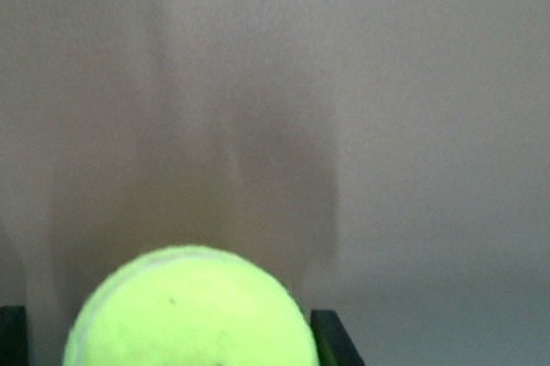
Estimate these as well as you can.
**How long is a straight line from the fingertips to the tennis ball? A rough figure will do.**
4 cm

